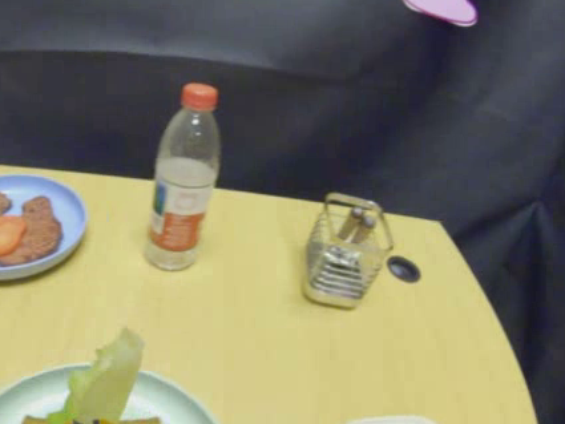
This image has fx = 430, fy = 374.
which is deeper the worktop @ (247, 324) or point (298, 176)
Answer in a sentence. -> From the camera's viewpoint, the farther of the worktop @ (247, 324) and point (298, 176) is point (298, 176).
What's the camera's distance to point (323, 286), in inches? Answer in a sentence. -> Point (323, 286) has a depth from the camera of 19.9 in.
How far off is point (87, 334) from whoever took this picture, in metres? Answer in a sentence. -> Point (87, 334) sits 0.360 m from the camera.
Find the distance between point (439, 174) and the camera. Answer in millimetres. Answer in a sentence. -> Along the camera's viewing axis, point (439, 174) is 927 mm out.
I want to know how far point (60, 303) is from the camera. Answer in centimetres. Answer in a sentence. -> The z-distance from the camera to point (60, 303) is 38.1 cm.
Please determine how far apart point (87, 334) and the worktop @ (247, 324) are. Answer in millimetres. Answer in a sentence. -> The distance from point (87, 334) to the worktop @ (247, 324) is 171 mm.
